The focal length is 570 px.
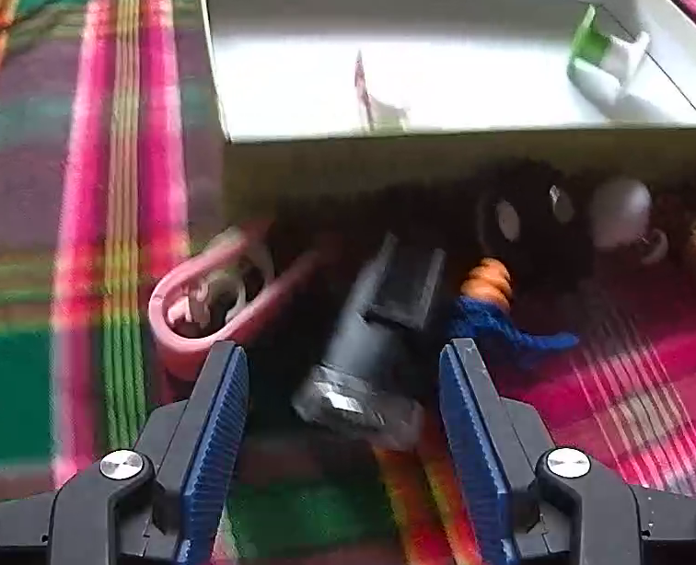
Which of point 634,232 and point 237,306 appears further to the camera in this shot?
point 634,232

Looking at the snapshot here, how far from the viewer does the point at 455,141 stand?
0.149 m

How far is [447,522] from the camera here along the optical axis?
0.124 meters

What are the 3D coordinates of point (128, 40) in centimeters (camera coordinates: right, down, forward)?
(-9.0, -9.6, 20.3)

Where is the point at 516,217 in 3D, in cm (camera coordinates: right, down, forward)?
(4.7, -1.7, 15.3)

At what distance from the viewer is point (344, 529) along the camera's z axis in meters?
0.121

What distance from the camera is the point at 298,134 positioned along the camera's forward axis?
0.446 ft

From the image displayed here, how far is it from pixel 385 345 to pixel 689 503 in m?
0.069

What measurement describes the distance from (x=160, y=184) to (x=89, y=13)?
4.48 inches

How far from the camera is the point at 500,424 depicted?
0.301ft

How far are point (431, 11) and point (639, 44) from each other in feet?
0.325

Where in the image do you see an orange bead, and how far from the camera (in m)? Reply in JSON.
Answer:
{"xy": [487, 284], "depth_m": 0.139}

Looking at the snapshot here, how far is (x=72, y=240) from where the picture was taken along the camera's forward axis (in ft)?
0.490

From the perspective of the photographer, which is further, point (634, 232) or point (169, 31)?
point (169, 31)

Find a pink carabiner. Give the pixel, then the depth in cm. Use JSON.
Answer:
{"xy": [203, 303], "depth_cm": 13.0}

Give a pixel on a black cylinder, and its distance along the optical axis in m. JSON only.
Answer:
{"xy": [379, 330], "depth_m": 0.121}

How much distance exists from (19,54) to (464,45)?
19.3 centimetres

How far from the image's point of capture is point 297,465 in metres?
0.127

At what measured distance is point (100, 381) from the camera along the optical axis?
12.9 centimetres

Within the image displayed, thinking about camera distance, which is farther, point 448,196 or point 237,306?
point 448,196
